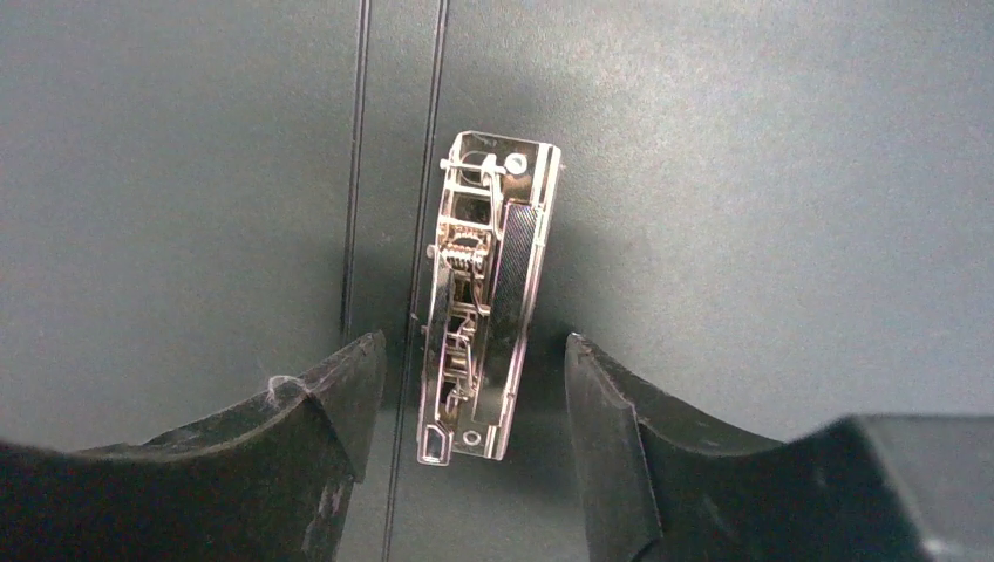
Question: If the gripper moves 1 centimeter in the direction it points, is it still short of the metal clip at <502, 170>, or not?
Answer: Yep

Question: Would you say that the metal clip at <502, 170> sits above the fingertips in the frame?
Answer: Yep

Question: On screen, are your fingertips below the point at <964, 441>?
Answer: Nope

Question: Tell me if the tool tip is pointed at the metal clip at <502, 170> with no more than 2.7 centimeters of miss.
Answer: Nope

